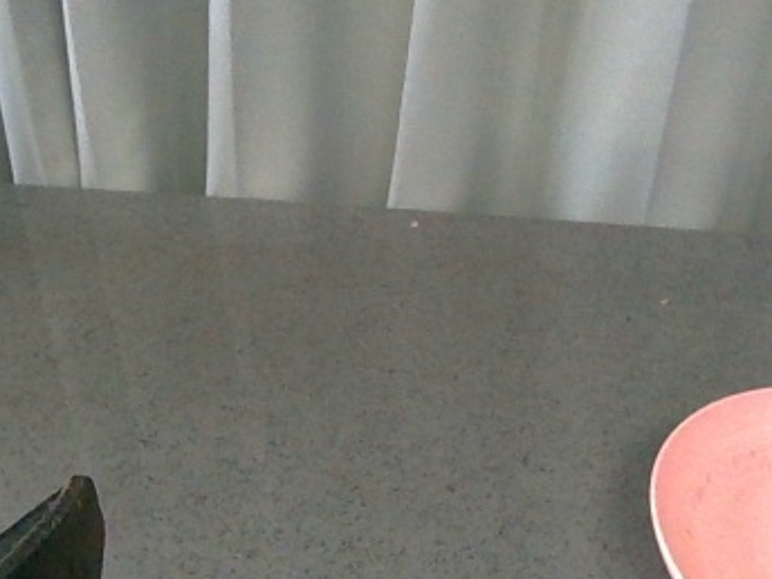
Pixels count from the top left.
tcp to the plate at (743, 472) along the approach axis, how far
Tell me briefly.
I'd say 0.279 meters.
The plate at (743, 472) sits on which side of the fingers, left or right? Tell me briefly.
That's right.
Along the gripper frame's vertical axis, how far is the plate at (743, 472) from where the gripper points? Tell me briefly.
It's 0.222 meters down in the gripper's frame.
